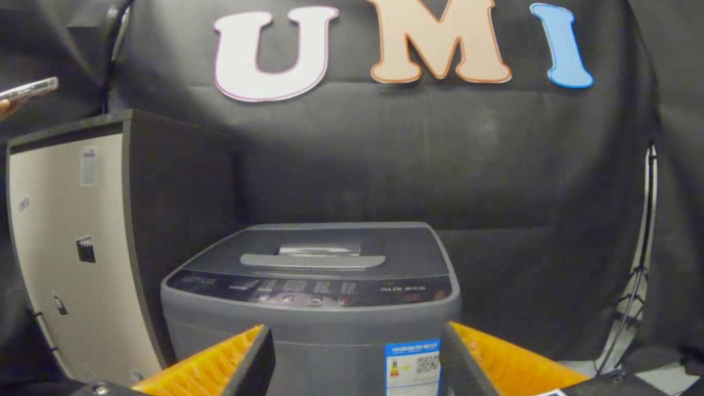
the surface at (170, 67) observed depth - 0.70 m
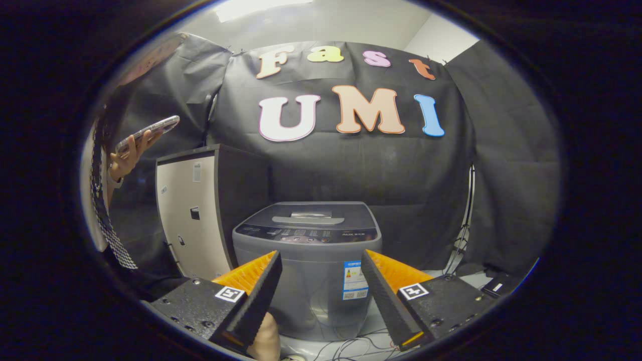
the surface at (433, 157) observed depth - 0.67 m
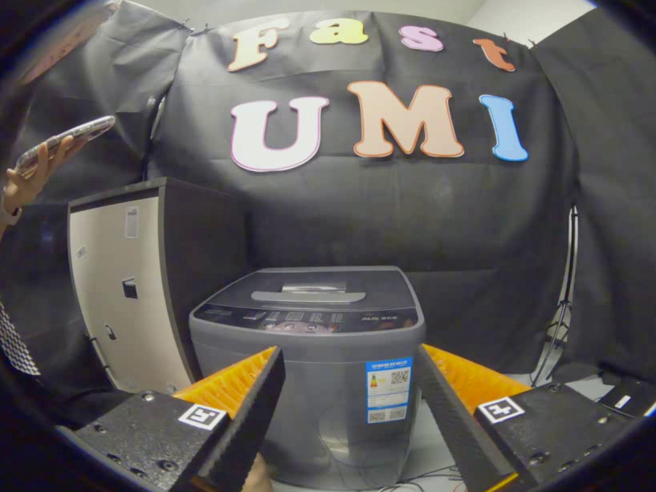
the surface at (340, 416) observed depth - 0.32 m
